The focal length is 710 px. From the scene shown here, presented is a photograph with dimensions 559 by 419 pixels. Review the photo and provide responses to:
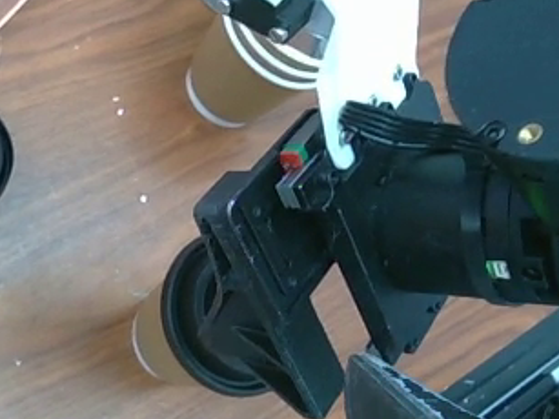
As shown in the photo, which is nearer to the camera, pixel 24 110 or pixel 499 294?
pixel 499 294

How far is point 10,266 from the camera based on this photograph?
0.412 m

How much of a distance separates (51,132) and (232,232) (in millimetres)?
270

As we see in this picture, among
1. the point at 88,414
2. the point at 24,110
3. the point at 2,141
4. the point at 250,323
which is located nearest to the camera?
the point at 250,323

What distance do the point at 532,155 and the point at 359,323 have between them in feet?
1.302

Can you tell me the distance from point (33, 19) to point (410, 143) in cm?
33.2

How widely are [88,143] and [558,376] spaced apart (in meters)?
0.430

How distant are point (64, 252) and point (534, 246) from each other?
301mm

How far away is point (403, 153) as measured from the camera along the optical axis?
0.245 meters

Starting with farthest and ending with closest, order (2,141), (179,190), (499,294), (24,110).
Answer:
(179,190) > (24,110) > (2,141) > (499,294)

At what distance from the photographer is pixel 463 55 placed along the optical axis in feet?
0.542

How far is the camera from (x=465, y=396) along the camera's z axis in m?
0.566

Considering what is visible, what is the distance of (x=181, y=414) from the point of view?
0.440 m

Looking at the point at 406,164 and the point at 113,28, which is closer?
the point at 406,164

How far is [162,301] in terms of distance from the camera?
1.182 ft

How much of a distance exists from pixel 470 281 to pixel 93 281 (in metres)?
0.272

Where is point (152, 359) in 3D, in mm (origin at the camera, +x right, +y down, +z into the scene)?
(-78, 92, 423)

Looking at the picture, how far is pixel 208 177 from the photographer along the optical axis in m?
0.506

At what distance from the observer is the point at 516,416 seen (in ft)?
1.897

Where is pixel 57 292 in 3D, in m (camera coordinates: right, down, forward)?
(-0.137, 0.051, 0.422)

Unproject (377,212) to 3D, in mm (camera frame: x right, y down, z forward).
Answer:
(32, 1, 244)

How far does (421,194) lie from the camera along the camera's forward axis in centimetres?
23.5

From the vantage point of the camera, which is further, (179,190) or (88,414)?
(179,190)
